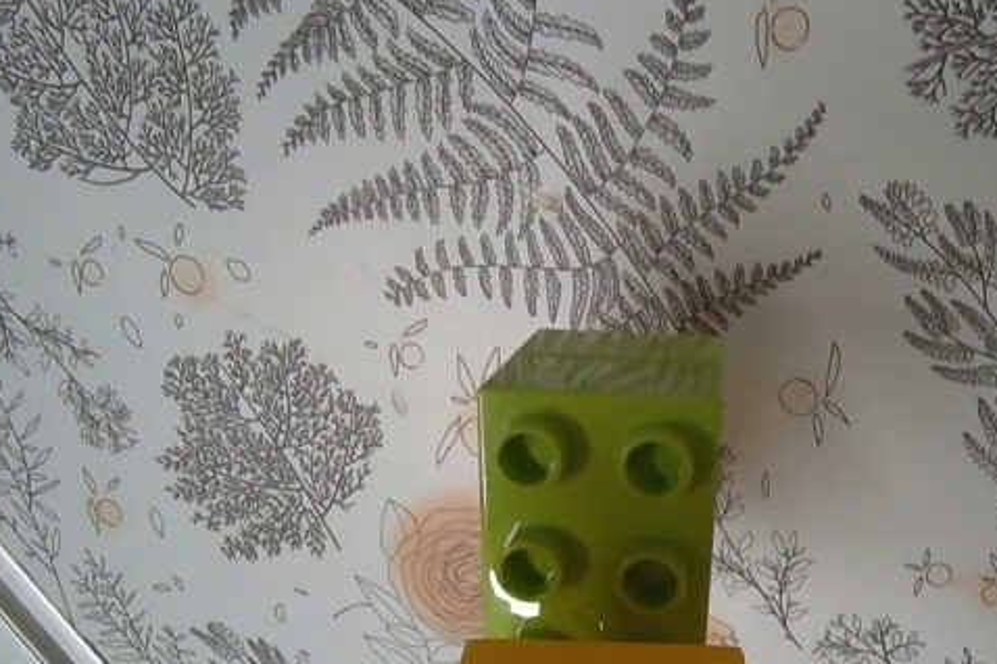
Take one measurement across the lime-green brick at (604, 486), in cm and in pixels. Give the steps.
Real span ≈ 3.0 cm
Edges: (482, 483), (715, 490)
Span in pixels = √((715 - 482)² + (490 - 483)²) = 233 px
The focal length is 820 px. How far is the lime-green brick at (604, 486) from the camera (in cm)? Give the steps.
Depth = focal length × real span / span in pixels = 820 × 3.0 / 233 = 10.6 cm
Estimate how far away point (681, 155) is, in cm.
16.5
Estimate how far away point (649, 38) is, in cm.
16.0
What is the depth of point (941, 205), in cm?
15.9
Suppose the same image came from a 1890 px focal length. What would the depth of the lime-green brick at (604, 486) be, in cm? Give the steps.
Depth = focal length × real span / span in pixels = 1890 × 3.0 / 233 = 24.3 cm
